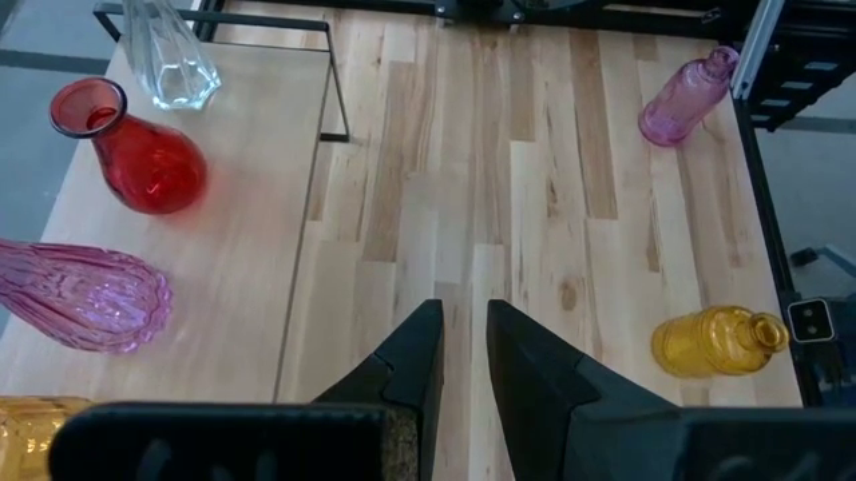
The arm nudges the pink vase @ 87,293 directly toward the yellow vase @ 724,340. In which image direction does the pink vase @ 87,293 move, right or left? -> right
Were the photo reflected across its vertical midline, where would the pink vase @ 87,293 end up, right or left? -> right
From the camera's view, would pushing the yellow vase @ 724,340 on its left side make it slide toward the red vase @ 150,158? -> no
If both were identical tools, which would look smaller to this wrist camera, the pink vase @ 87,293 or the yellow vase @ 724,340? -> the yellow vase
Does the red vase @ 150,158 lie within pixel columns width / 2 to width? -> no
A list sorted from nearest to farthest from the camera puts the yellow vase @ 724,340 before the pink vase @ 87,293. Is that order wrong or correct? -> wrong
